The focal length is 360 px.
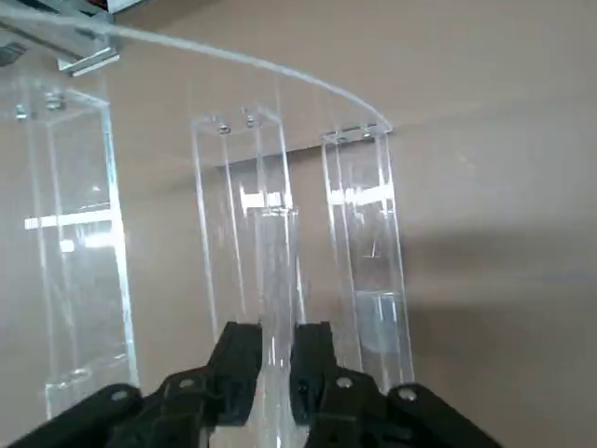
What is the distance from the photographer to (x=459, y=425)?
3.25 inches

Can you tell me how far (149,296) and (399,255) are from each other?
0.827ft

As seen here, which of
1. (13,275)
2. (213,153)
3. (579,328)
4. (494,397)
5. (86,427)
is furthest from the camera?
(13,275)

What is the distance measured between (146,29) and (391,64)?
0.25 meters

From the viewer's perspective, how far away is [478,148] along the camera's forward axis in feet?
0.84

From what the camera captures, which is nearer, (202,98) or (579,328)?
(579,328)

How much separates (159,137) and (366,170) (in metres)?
0.21

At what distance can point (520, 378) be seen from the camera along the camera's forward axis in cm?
25.0

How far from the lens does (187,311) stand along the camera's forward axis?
1.149 ft

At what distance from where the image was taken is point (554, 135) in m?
0.24

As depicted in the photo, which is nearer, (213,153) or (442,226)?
(442,226)

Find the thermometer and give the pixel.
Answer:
(277, 309)

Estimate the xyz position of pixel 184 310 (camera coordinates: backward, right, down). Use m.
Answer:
(-0.352, -0.115, 0.081)

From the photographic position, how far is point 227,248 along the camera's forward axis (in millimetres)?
330

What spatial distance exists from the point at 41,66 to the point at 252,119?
0.29 metres

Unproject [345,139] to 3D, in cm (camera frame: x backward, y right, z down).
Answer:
(-28.8, 3.5, -7.1)

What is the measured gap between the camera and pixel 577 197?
0.769ft

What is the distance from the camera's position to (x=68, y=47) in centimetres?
37.2
